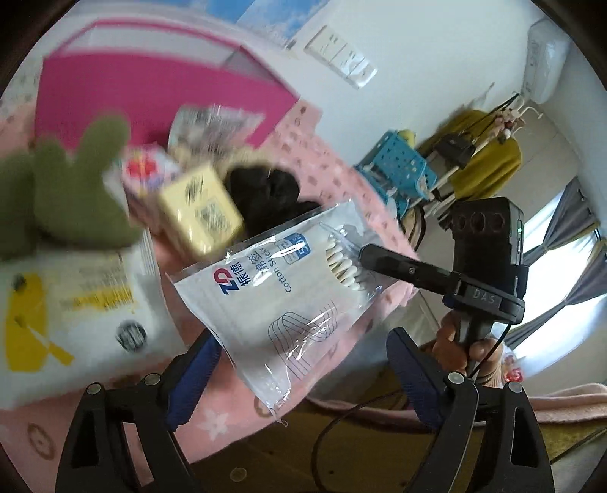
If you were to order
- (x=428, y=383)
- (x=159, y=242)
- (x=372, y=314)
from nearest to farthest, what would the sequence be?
(x=428, y=383) < (x=159, y=242) < (x=372, y=314)

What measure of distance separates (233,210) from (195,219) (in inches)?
1.40

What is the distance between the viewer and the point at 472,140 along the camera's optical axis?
811 mm

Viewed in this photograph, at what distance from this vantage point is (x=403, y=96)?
62.7 cm

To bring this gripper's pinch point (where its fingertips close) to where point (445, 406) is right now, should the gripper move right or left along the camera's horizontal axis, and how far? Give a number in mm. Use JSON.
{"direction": "right", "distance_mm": 49}

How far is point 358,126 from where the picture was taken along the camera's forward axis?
70.6 cm

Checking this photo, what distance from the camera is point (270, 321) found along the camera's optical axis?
122 mm

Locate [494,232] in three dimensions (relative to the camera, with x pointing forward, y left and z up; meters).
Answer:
(0.149, -0.161, 0.028)

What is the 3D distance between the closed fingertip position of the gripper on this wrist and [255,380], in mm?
41

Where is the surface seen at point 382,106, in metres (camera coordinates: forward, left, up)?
(0.644, -0.272, 0.556)

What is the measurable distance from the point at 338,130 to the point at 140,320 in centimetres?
78.4

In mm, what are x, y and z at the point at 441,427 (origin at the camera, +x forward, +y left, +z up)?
(50, -42, -50)

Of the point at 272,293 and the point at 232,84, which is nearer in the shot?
the point at 272,293

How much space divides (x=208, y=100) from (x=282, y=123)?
1.048ft

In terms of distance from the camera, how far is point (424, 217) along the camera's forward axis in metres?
1.31

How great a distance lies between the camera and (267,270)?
0.13 m

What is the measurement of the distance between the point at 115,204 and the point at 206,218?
0.06 m

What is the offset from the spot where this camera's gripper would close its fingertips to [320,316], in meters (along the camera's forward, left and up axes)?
(0.008, -0.010, 0.004)

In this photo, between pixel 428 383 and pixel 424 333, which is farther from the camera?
pixel 424 333

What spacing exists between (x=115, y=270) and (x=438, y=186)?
1.29 m

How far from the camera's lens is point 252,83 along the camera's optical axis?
0.18 meters

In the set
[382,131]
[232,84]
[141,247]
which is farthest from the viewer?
[382,131]

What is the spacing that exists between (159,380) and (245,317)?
2.27 inches

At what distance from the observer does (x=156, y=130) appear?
16.7 centimetres

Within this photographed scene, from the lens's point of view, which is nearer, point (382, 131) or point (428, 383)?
point (428, 383)

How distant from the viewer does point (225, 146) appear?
0.653 feet

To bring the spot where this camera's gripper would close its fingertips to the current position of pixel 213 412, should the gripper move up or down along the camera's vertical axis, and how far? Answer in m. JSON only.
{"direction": "down", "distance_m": 0.050}
